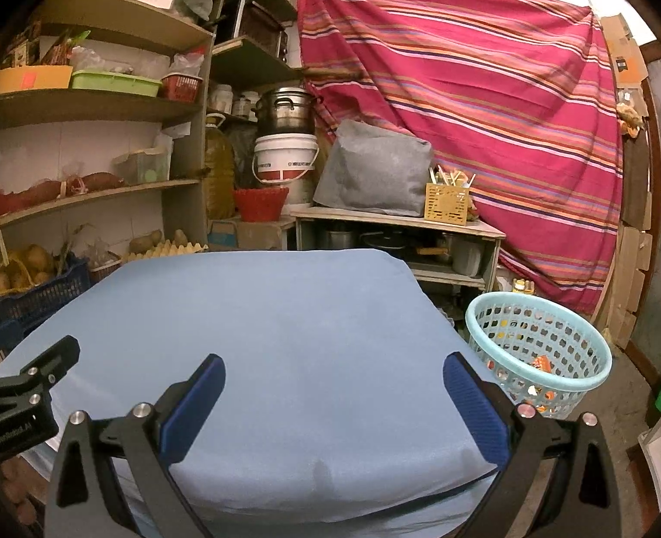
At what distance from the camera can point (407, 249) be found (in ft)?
3.260

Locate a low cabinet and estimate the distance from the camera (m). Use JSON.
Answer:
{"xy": [397, 234], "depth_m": 1.026}

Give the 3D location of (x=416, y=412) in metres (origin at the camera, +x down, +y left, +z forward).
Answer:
(0.125, -0.076, 0.201)

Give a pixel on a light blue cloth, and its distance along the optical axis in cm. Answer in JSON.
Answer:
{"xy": [263, 330], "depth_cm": 33.1}

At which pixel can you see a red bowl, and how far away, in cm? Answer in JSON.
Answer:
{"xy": [260, 202], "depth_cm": 95.5}

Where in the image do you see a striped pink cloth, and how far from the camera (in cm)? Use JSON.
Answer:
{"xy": [484, 100], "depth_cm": 92.4}

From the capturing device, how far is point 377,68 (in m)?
1.024

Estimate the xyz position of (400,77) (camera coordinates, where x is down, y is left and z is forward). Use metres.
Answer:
(-0.905, -0.325, 0.985)

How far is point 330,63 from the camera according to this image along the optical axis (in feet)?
3.646

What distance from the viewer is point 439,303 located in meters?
1.106

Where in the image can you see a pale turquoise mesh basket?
[544, 343]

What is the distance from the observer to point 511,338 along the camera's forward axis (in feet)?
1.302

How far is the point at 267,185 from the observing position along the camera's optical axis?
1138 mm

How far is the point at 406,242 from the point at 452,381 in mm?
943

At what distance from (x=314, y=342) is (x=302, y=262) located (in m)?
0.298

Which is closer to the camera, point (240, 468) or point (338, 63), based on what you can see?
point (240, 468)

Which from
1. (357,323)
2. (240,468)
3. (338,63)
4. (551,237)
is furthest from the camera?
(338,63)

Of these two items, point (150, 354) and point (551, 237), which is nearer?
point (150, 354)

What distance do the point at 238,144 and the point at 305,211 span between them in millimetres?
590

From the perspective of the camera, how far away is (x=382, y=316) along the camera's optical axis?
1.203ft

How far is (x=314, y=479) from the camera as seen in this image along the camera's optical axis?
143 mm

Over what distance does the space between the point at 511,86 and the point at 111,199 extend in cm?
180.0

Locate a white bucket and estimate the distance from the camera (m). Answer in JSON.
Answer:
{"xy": [286, 159], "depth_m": 1.086}
